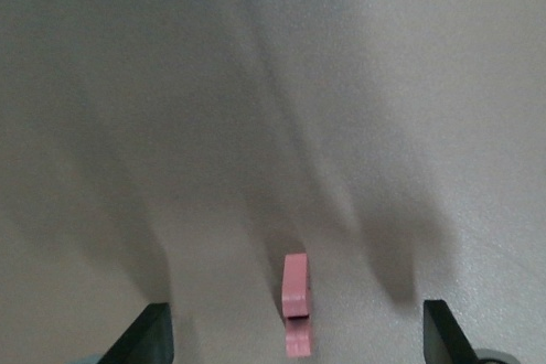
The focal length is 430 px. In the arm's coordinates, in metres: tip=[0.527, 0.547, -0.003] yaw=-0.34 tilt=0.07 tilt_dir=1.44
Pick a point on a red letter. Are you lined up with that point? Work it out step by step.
Red letter: at (296, 304)
Where the gripper would land: (298, 307)
Error right in the image ≈ 0.001 m
Error up in the image ≈ 0.009 m
Image right, in the arm's axes = (cos(yaw), sin(yaw)) = (cos(-0.34), sin(-0.34)) = (0.943, -0.333)
Image up, in the arm's axes = (-sin(yaw), cos(yaw)) = (0.333, 0.943)
Move = error right · image right + error up · image up = 0.001 · (0.943, -0.333) + 0.009 · (0.333, 0.943) = (0.004, 0.008) m
Goal = tip + move = (0.527, 0.547) + (0.004, 0.008) = (0.531, 0.555) m
Length of the move = √(0.004² + 0.008²) = 0.009 m
Lined up (within 0.02 m)? 0.009 < 0.02, so yes
